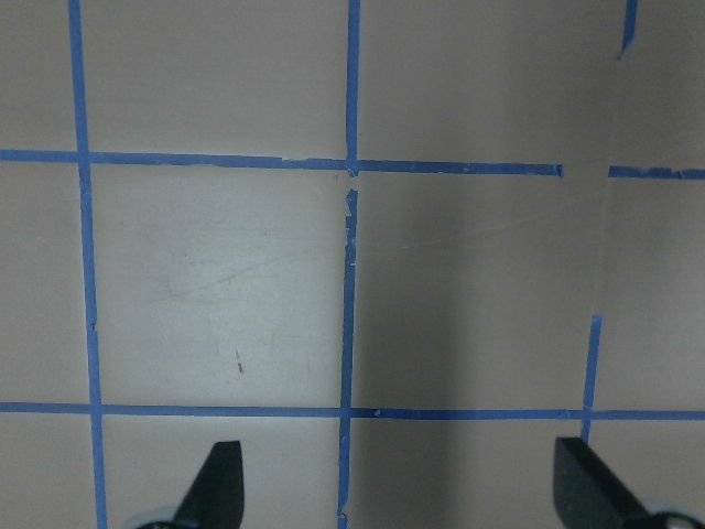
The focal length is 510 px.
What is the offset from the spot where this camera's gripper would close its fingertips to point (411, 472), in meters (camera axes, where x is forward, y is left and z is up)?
(0.352, -0.044, -0.149)

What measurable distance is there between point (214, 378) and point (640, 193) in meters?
0.44

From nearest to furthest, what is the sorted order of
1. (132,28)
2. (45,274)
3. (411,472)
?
1. (132,28)
2. (45,274)
3. (411,472)

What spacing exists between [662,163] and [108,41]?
1.655 ft

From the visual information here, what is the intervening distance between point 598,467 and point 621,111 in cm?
42.5

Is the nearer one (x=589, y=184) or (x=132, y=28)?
(x=132, y=28)

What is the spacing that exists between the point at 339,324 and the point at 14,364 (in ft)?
1.02

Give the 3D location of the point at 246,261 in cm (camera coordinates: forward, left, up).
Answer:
(47.2, 10.1, 0.4)

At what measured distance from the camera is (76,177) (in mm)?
455

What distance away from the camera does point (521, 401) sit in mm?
503

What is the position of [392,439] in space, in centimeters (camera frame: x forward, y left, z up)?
(50.5, -3.7, -17.1)

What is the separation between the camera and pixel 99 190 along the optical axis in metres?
0.46

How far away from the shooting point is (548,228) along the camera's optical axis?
1.558 ft

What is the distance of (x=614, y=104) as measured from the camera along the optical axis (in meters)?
0.46

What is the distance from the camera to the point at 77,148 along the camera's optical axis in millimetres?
451

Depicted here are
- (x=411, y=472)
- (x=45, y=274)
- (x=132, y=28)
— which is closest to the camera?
(x=132, y=28)

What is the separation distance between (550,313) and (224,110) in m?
0.35

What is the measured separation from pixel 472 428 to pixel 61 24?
0.52 metres

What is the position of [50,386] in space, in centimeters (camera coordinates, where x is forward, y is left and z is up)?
(48.6, 29.1, -11.4)

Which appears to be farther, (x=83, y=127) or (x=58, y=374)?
(x=58, y=374)

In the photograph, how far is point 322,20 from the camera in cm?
44.0

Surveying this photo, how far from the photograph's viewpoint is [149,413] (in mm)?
494

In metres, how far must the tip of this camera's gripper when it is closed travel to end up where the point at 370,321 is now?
0.33

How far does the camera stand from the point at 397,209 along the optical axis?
1.536 feet

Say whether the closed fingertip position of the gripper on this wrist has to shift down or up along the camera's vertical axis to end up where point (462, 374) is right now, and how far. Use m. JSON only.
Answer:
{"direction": "down", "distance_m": 0.047}

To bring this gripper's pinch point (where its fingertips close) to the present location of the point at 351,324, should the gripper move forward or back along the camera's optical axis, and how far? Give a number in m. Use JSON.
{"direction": "forward", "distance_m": 0.325}

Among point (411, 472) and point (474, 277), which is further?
point (411, 472)
